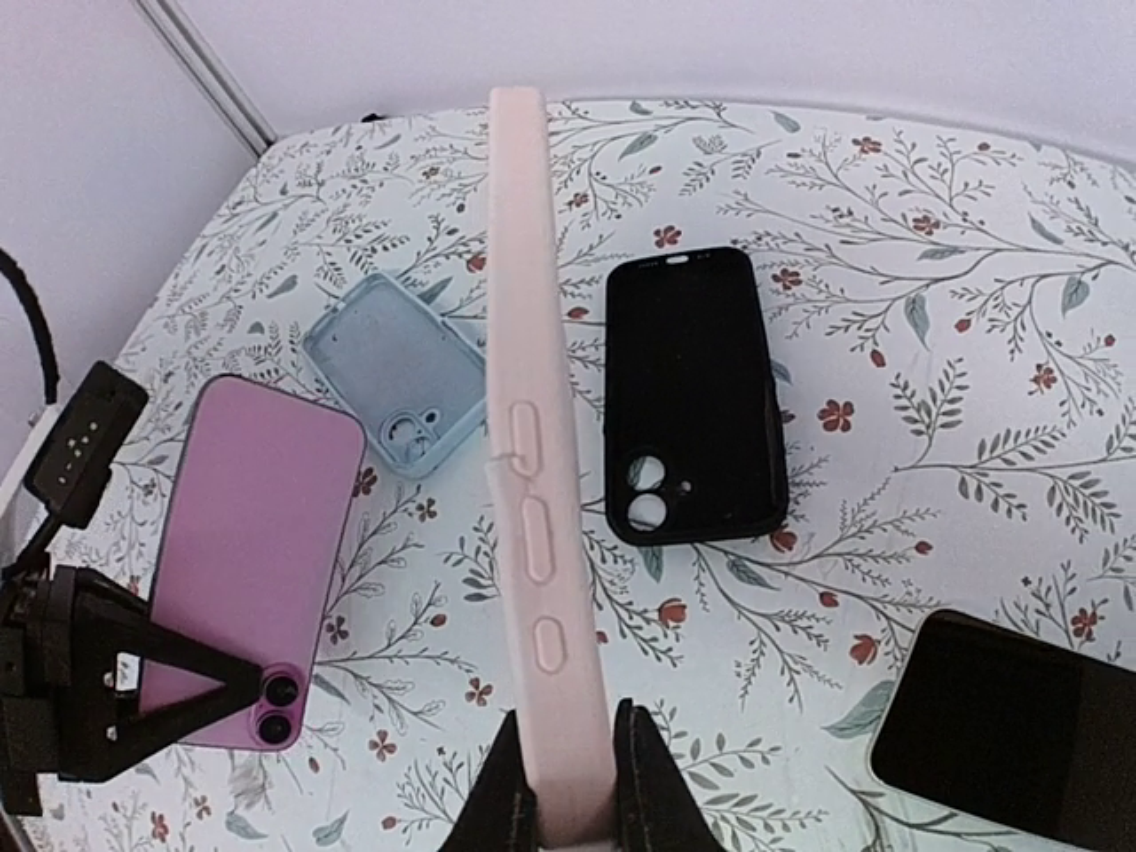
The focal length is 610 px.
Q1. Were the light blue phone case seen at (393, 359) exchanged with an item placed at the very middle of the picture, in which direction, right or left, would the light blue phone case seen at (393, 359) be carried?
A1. Right.

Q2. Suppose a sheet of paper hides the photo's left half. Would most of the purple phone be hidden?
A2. Yes.

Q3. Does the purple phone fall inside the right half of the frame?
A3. No.

